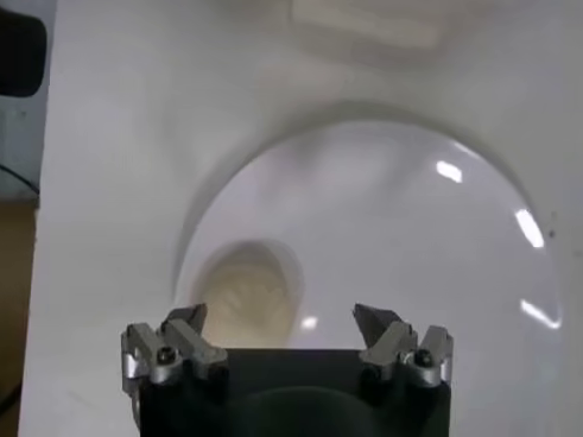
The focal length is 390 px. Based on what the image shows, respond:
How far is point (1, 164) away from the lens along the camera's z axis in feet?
2.497

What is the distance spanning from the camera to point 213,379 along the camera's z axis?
144 millimetres

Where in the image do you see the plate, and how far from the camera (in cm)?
(413, 261), 34.0 cm

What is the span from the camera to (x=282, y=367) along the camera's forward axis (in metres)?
0.153

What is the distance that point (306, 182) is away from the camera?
32.1 cm

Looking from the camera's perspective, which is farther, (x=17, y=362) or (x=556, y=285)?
(x=17, y=362)

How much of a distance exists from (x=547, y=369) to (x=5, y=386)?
1.247 meters

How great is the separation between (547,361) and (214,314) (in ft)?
0.957

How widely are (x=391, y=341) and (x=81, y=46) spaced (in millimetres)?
326

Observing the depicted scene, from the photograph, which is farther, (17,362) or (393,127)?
(17,362)

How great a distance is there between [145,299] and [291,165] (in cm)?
16.3

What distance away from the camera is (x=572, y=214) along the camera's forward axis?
14.20 inches

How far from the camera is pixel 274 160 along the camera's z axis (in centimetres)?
30.5

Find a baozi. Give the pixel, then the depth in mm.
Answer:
(247, 291), 316 mm

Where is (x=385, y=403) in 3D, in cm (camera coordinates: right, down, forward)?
(3.3, 6.5, 13.8)

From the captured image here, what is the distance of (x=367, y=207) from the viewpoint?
1.095ft

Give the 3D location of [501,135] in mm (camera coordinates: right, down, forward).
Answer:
(184, -72, 354)

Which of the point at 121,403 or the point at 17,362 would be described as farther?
the point at 17,362

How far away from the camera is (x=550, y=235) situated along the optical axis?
358 mm
